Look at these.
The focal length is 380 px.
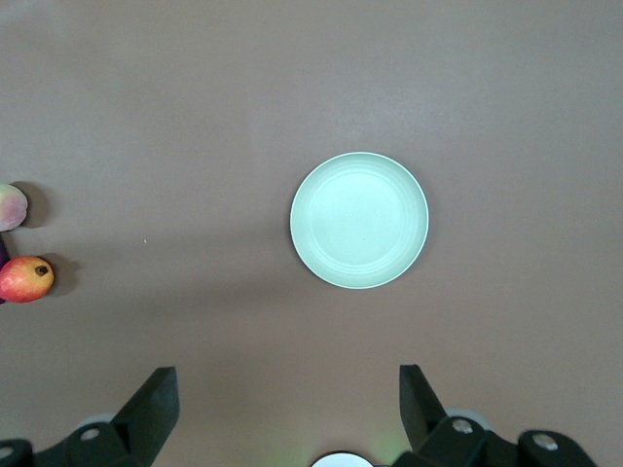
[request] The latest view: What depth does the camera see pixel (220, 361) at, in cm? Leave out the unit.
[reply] 68.7
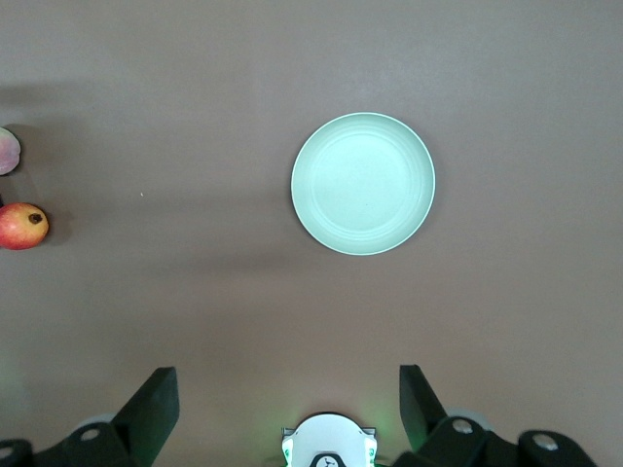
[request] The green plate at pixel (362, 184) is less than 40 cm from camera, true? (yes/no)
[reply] No.
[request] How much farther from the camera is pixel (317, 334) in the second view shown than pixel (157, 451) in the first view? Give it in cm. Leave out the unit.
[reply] 55.9
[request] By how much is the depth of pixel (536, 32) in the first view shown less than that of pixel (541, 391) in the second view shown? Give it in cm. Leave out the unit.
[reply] 12.4
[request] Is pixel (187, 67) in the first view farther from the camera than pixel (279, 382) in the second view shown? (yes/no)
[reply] No.
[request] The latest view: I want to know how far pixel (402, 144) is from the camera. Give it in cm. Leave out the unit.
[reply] 58.5
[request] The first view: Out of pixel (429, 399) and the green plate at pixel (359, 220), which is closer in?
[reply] pixel (429, 399)
